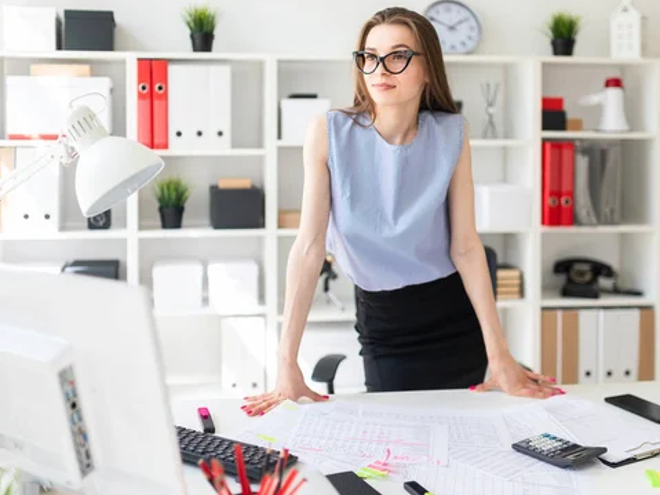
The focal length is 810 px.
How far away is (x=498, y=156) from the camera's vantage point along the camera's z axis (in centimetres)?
396

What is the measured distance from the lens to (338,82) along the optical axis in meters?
3.84

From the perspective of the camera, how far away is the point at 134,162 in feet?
4.08

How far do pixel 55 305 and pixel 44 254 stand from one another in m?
2.94

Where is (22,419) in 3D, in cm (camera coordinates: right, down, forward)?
(-38, 22, 103)

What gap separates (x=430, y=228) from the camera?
2026 millimetres

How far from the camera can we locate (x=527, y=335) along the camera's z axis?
369 centimetres

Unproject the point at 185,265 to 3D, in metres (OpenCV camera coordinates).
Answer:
(-0.63, 0.08, 3.55)

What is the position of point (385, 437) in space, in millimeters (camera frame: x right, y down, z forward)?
(106, 365, 1554)

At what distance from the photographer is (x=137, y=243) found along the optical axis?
3.52m

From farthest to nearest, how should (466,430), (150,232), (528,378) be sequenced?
(150,232)
(528,378)
(466,430)

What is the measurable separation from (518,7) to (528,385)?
2519mm

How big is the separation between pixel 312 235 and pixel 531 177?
6.30 feet

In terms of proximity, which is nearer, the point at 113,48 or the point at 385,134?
the point at 385,134

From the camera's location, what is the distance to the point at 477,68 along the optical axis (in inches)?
152

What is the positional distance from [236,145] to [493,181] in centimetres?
126

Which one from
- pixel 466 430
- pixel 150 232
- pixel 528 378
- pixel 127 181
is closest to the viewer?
pixel 127 181

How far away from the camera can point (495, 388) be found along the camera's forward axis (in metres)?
1.90

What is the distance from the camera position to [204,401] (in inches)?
71.7

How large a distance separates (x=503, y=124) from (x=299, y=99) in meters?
1.03

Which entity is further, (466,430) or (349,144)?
(349,144)

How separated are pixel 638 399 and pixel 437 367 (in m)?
0.57
